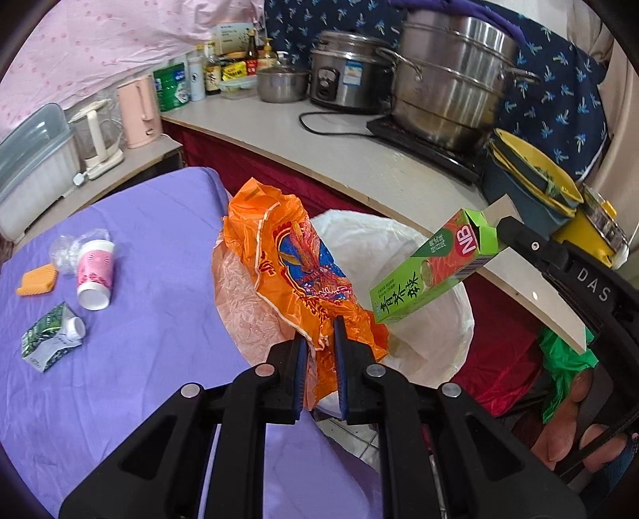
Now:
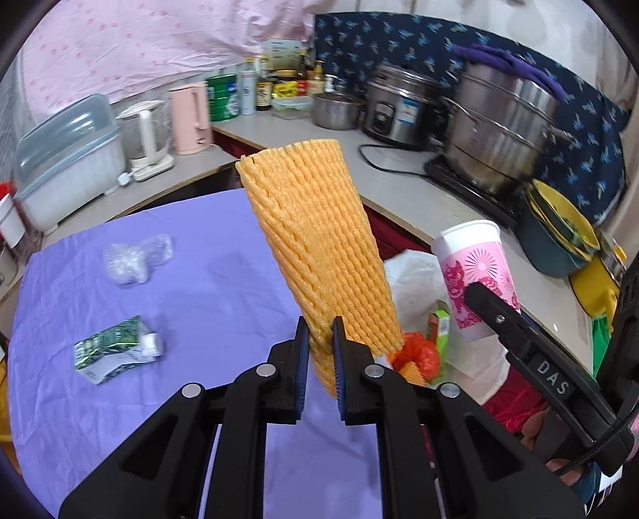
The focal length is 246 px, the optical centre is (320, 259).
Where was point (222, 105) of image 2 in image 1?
[171, 94]
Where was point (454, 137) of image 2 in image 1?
[399, 91]
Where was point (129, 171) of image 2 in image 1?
[83, 171]
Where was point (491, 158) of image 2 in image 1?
[445, 108]
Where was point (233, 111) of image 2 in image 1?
[181, 99]
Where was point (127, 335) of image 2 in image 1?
[54, 320]
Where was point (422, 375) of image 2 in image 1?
hidden
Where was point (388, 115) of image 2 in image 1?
[331, 79]
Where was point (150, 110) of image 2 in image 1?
[96, 110]
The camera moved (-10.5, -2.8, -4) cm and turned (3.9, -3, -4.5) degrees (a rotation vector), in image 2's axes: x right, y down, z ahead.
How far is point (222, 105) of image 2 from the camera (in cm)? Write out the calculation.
Same point in image 1: (171, 94)
Lens distortion: too large to triangulate
Estimated depth ≈ 74.5 cm
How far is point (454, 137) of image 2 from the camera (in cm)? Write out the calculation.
Same point in image 1: (399, 91)
Lens distortion: too large to triangulate
Estimated depth ≈ 48.3 cm
